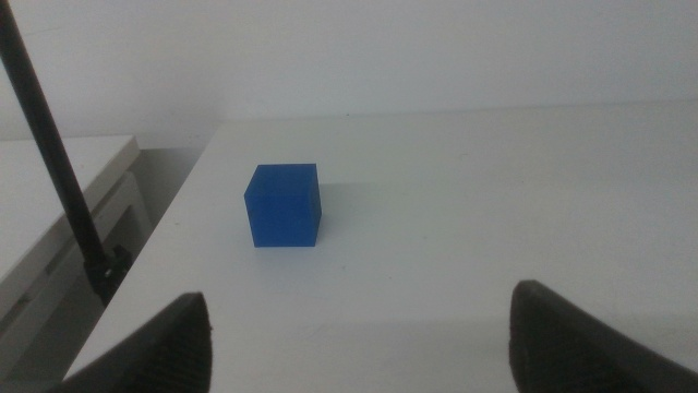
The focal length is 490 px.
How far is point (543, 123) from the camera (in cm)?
57.9
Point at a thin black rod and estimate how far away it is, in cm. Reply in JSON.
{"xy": [13, 50], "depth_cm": 36.6}
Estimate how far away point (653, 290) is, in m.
0.327
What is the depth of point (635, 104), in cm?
61.4
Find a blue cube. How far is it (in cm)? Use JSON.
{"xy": [281, 194], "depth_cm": 36.2}
